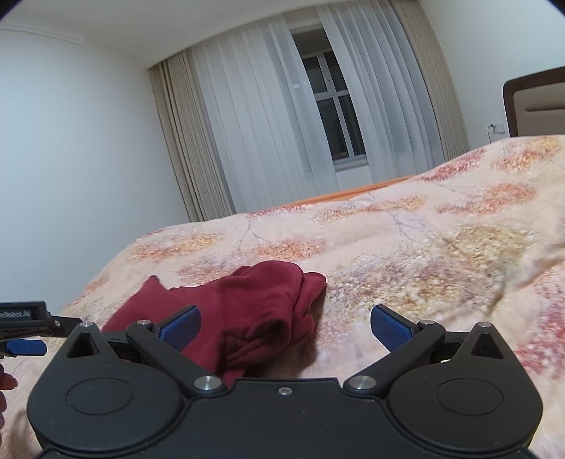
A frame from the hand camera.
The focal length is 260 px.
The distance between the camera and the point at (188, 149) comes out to 2.66 metres.
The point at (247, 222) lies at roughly 0.75 metres from the camera.
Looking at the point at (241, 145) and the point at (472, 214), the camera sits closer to the point at (472, 214).
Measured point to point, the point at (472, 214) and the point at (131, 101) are 2.87 metres apart.
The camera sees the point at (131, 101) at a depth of 2.04 metres.
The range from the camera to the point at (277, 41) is 2.23 metres.
